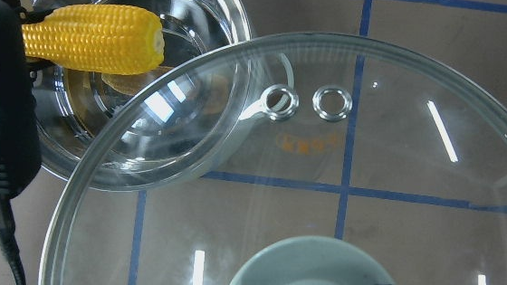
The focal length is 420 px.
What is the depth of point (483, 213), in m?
0.485
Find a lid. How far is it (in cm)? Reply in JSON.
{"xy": [419, 173], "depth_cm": 49.1}
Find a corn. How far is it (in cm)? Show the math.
Position in the image: (91, 37)
Edges: (93, 4), (93, 71)
Size in the image = 71 - 4 = 67 px
Actual size: about 4.9 cm
Distance = focal length * actual size / size in the image = 420 * 4.9 / 67 = 30.7 cm
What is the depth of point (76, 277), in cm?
20.1
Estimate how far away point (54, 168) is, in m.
0.381
